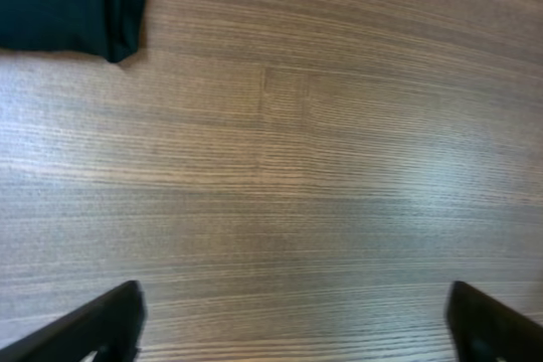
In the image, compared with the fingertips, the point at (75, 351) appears lower.
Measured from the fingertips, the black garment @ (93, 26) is 205mm away.
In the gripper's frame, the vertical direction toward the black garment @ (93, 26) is up.
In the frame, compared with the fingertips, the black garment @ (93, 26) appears higher.
